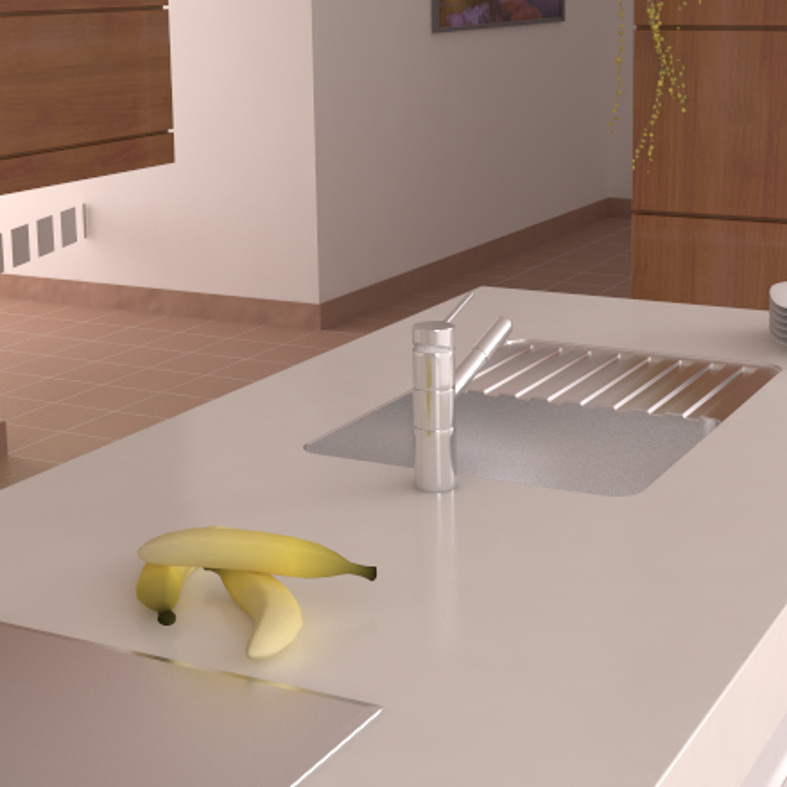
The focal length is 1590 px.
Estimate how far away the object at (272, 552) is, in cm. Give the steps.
Opposite edges: (139, 549), (374, 567)
Physical span ~ 19.9 cm
Span in the image = sqrt((374 - 139)**2 + (567 - 549)**2) = 236 px
Depth = focal length * physical span / span in the image = 1590 * 19.9 / 236 = 134.1 cm
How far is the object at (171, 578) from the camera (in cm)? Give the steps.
Opposite edges: (230, 531), (159, 618)
Physical span ~ 9.8 cm
Span in the image = sqrt((230 - 159)**2 + (618 - 531)**2) = 112 px
Depth = focal length * physical span / span in the image = 1590 * 9.8 / 112 = 139.1 cm
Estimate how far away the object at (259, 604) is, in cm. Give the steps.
Opposite edges: (234, 570), (267, 657)
Physical span ~ 7.7 cm
Span in the image = sqrt((267 - 234)**2 + (657 - 570)**2) = 93 px
Depth = focal length * physical span / span in the image = 1590 * 7.7 / 93 = 131.6 cm
